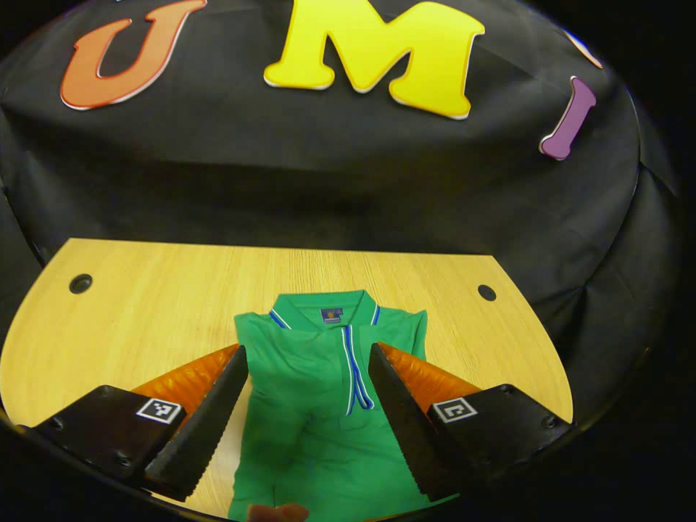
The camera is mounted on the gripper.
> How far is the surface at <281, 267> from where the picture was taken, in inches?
14.0 inches.
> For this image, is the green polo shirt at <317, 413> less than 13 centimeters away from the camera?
No.
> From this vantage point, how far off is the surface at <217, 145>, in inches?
9.3 inches.
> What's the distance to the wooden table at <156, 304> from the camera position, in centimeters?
23.9 centimeters.
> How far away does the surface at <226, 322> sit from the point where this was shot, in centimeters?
25.6 centimeters.
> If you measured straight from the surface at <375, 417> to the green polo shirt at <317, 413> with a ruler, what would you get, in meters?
0.067 meters.
